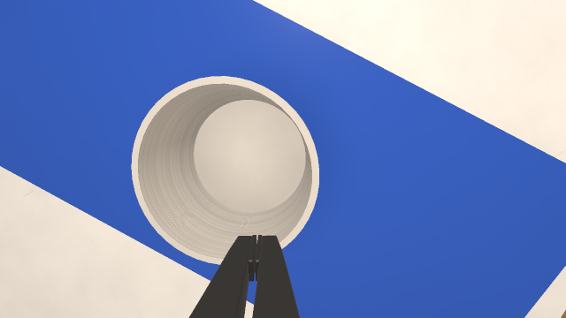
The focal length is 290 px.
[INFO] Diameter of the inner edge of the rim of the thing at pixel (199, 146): 9.8 cm
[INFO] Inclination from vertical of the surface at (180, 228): 2°
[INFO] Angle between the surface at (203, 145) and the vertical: 90°
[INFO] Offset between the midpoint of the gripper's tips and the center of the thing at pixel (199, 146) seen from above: 3.3 cm
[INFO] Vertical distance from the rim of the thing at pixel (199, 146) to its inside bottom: 6.6 cm
